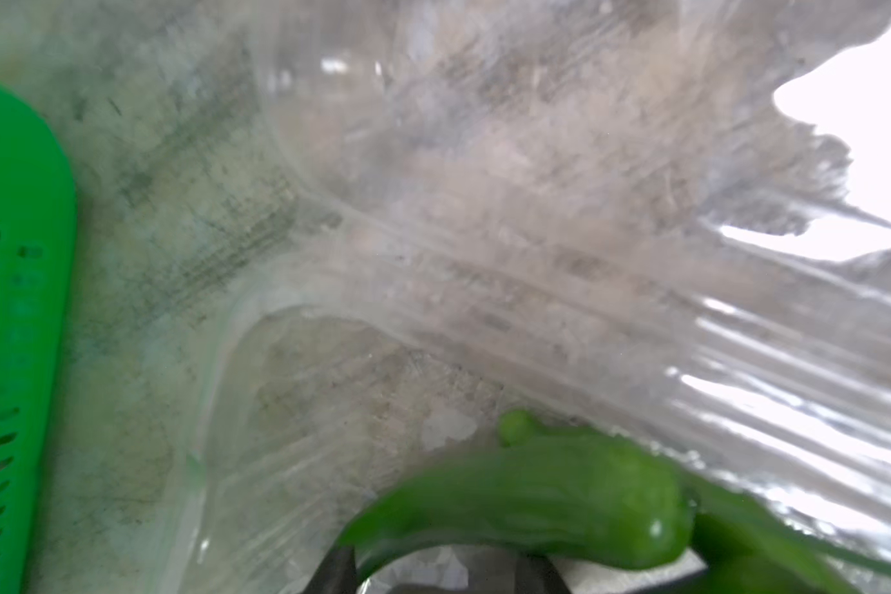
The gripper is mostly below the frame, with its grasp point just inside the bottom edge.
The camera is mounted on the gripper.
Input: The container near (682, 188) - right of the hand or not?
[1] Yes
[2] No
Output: 1
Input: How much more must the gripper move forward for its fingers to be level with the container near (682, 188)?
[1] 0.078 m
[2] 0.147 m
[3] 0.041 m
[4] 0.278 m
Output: 3
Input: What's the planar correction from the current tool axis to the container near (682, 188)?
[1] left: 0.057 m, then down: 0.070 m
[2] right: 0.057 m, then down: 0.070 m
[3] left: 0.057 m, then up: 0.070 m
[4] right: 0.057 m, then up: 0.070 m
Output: 4
